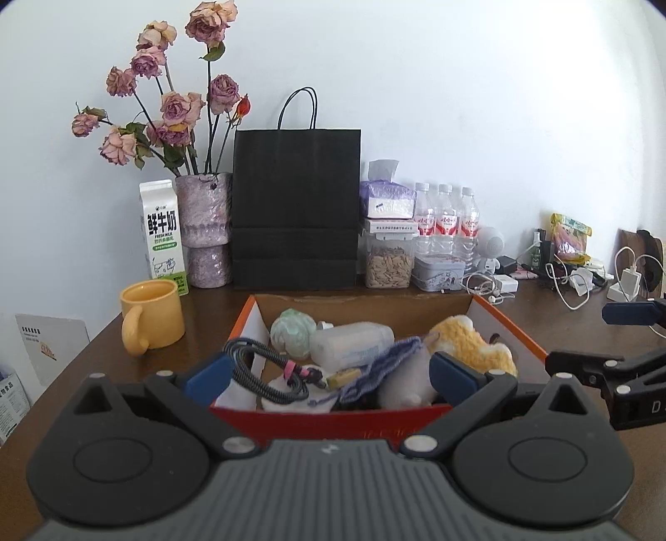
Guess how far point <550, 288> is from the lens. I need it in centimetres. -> 66
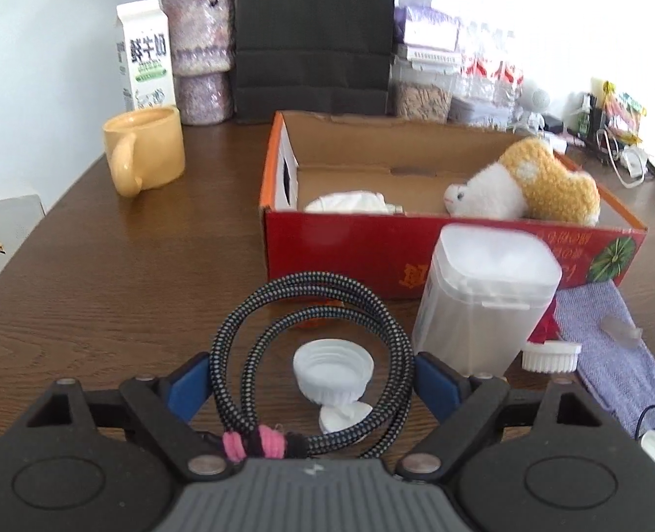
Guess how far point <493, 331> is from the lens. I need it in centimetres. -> 17
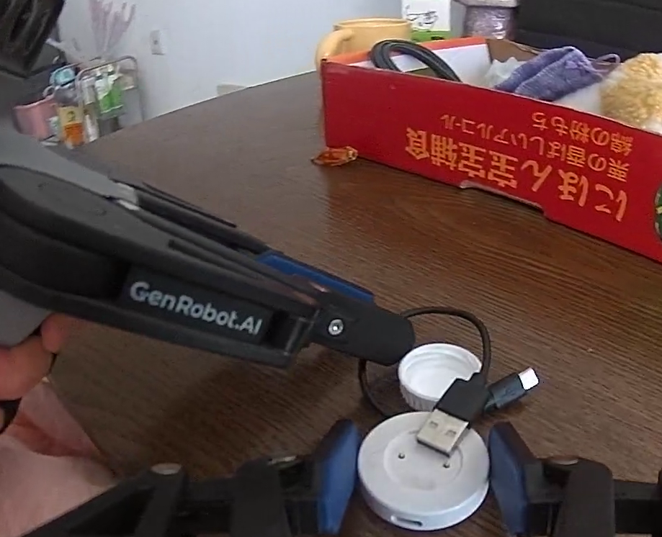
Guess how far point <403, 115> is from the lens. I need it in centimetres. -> 34
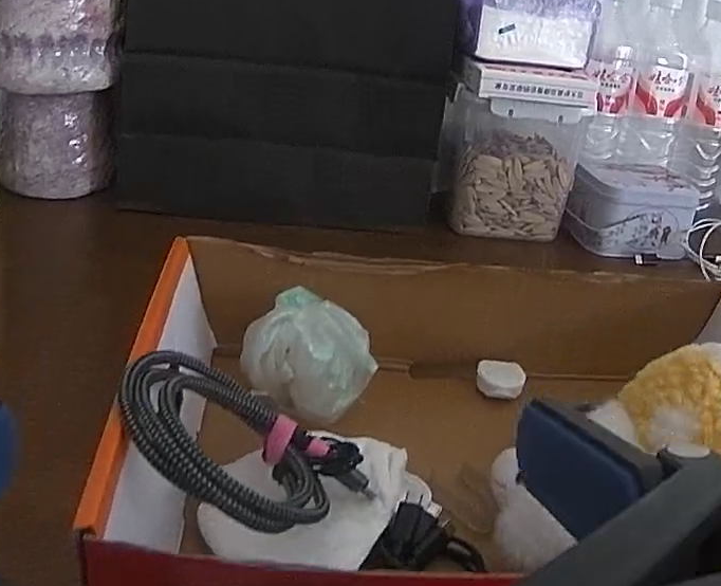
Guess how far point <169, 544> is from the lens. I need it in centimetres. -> 29
